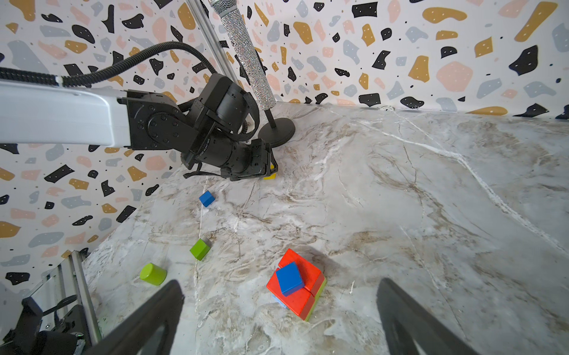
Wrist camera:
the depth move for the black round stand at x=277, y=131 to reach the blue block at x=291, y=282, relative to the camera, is closer
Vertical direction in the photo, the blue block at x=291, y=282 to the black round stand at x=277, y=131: up.
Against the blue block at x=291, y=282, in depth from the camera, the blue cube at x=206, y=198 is farther.
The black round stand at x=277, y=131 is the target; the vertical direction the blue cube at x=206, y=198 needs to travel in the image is up.
